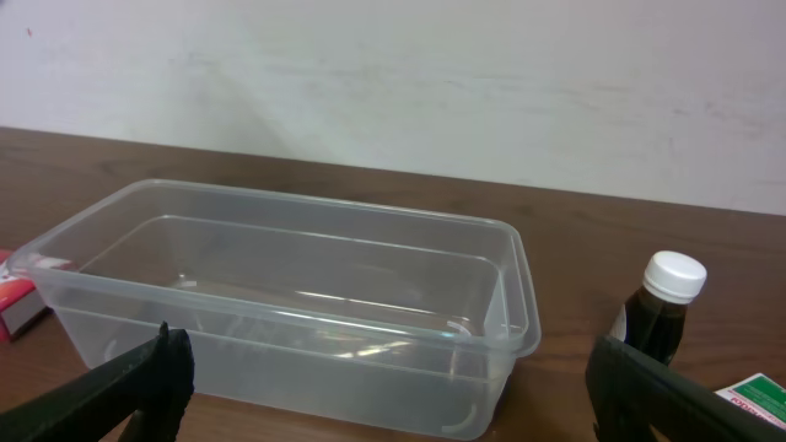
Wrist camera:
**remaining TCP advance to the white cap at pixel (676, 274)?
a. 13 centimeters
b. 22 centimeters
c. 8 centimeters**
a

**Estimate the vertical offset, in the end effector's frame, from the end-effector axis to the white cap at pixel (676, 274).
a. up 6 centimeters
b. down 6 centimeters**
b

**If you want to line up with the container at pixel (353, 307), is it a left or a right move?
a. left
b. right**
a

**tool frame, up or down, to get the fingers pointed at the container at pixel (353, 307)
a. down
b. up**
a

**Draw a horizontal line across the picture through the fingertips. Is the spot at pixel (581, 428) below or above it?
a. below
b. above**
a

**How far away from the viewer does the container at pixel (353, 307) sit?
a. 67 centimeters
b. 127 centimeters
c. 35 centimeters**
c

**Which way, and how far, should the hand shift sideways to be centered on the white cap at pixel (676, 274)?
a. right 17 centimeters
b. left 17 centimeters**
a

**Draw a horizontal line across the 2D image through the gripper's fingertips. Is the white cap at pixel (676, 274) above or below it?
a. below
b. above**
b

